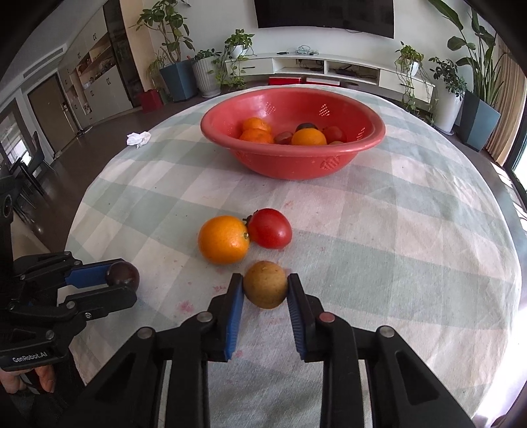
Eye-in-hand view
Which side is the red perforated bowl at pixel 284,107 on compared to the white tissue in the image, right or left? right
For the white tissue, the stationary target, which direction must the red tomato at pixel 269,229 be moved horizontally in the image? left
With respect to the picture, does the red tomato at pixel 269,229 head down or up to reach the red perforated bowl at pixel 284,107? up
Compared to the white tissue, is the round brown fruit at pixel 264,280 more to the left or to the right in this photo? right
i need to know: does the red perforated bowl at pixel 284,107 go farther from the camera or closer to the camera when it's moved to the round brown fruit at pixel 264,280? closer
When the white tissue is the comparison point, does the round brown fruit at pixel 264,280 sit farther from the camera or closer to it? closer
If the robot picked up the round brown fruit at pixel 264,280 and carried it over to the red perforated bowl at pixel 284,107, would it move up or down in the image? up
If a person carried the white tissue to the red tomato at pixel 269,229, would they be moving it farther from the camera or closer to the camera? closer
